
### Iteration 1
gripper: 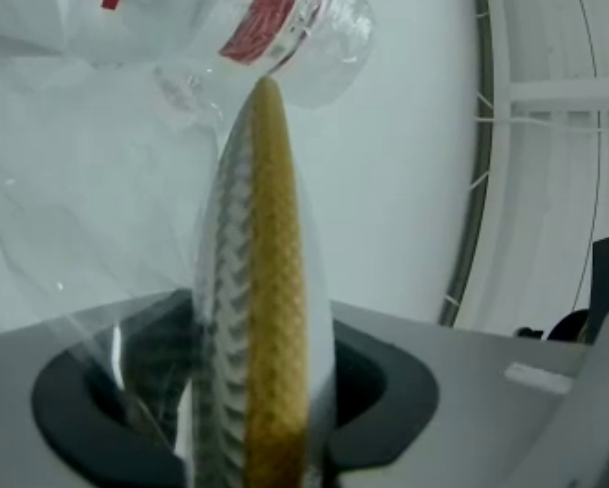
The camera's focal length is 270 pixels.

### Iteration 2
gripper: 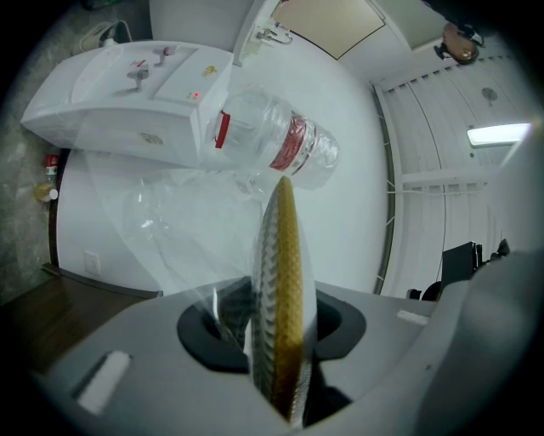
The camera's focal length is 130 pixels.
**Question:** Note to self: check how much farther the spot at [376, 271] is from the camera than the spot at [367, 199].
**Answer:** 19.9 cm

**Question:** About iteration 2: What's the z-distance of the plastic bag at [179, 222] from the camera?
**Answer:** 38.8 cm

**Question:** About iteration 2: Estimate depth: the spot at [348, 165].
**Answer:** 83.1 cm

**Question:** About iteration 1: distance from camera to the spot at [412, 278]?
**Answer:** 125.4 cm

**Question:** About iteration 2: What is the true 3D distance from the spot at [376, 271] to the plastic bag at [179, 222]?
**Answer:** 180.9 cm

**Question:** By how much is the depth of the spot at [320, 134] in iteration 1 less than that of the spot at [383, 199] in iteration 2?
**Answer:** 51.2 cm

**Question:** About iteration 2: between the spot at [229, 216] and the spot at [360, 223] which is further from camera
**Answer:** The spot at [360, 223]

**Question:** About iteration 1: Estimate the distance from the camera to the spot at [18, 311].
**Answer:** 35.1 cm

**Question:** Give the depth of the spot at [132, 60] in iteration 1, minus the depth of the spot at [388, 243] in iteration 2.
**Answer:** -86.0 cm

